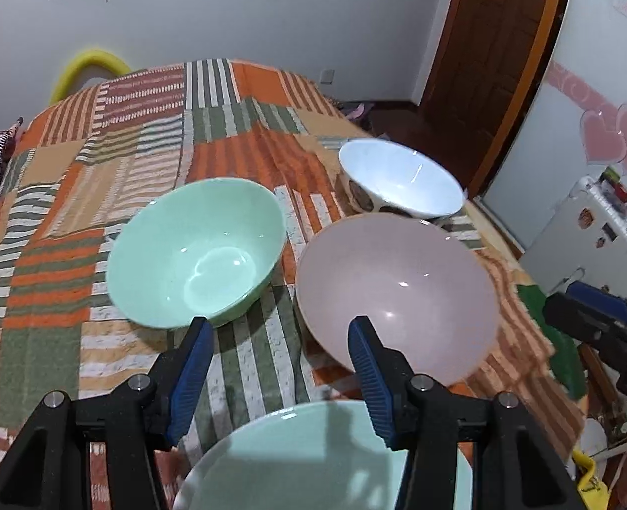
distant one of the point at [495, 147], the point at [34, 359] ... the point at [495, 147]
range to the point at [272, 238] ... 21.9 cm
Euclidean distance the point at [272, 238] to the point at [34, 359] ... 24.1 cm
d(the point at [517, 146], the point at [206, 227]) ... 132.5 cm
